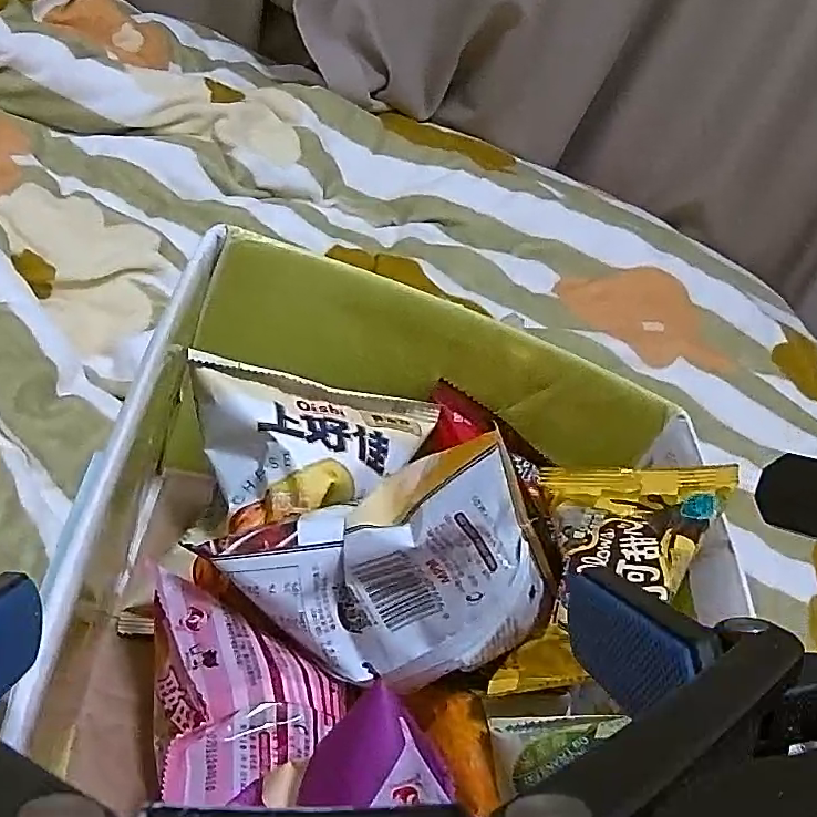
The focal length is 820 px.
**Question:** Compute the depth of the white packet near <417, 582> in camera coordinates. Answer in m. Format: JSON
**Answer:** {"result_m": 0.257}

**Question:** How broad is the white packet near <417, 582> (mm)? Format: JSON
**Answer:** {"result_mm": 86}

